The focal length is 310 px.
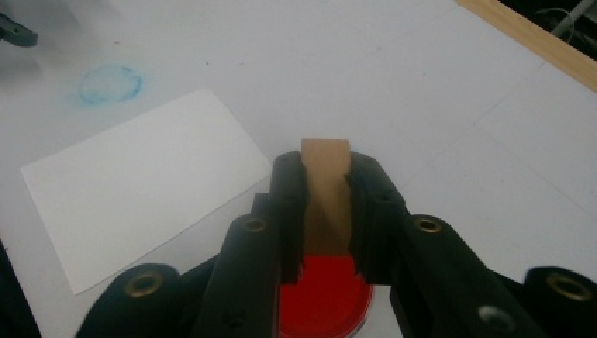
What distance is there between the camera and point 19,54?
10.24 inches

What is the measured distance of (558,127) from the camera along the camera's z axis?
0.954 ft

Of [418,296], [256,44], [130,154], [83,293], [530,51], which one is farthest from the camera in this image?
[530,51]

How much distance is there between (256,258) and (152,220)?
0.166 metres

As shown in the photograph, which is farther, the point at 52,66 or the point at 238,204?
the point at 52,66

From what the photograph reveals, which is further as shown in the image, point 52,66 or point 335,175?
point 52,66

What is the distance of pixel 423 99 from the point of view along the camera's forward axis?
288mm

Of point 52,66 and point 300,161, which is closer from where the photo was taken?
point 300,161

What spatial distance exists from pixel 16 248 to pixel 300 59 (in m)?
0.257

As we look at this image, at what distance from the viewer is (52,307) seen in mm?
172

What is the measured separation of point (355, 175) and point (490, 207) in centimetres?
19.8

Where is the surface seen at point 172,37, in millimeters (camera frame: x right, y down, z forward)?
(-120, -126, 291)

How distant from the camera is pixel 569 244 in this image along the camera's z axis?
23.0 cm

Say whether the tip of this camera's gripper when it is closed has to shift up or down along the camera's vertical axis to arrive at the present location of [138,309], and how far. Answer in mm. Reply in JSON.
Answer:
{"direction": "down", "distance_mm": 18}

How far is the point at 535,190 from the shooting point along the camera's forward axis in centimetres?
25.2

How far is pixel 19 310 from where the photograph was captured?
170mm

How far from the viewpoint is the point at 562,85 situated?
323 millimetres

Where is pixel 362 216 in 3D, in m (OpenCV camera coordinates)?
(0.017, 0.013, 0.083)

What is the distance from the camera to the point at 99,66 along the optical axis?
263 millimetres

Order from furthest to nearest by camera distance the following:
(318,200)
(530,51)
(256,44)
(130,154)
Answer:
(530,51)
(256,44)
(130,154)
(318,200)

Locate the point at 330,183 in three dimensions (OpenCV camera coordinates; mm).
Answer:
(11, 5, 100)

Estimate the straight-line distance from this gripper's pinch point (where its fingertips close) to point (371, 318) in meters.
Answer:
0.121

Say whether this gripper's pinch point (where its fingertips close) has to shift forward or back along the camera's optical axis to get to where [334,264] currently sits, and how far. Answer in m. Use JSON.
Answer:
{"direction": "forward", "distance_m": 0.077}

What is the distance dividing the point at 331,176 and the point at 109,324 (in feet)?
0.231

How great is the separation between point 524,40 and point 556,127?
148 mm

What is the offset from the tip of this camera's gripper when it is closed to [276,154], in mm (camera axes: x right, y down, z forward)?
(-25, -18, 127)

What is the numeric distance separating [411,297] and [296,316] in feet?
0.401
